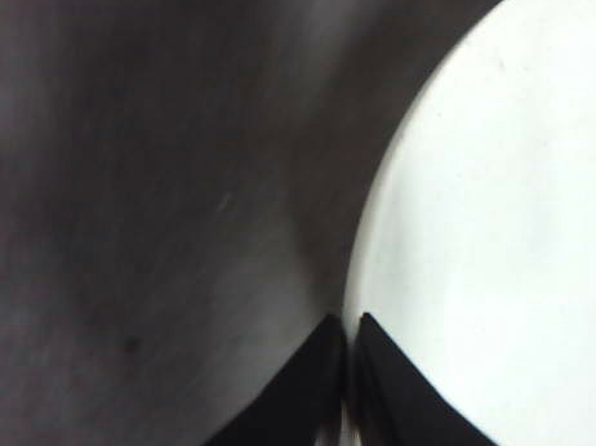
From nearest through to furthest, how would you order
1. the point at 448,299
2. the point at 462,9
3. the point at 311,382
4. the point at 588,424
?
the point at 311,382
the point at 448,299
the point at 588,424
the point at 462,9

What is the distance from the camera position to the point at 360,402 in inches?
4.19

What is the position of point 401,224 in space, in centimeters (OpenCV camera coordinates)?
(2.4, 0.1, 13.6)

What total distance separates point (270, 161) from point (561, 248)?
9.1 centimetres

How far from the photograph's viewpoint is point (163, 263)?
0.594 feet

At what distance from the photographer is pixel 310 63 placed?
18.9 centimetres

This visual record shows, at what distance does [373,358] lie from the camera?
10.0 cm

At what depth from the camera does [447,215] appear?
14.3 centimetres

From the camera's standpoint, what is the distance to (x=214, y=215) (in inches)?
7.24

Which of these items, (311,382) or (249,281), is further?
(249,281)

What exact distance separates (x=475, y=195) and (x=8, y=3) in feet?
0.46

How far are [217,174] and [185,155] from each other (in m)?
0.01

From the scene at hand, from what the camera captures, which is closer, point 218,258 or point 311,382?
point 311,382

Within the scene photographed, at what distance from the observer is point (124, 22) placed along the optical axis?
178 mm

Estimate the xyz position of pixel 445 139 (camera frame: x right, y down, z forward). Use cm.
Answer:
(3.6, -2.0, 13.9)

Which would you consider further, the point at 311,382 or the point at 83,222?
the point at 83,222

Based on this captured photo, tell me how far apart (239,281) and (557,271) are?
95 millimetres

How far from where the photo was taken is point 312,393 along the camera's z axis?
3.57 inches

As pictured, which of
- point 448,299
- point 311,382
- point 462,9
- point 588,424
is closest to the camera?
point 311,382

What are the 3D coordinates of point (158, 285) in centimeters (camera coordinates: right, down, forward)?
(-4.1, 1.9, 18.1)

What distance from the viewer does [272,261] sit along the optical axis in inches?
7.40

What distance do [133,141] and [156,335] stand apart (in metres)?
0.06
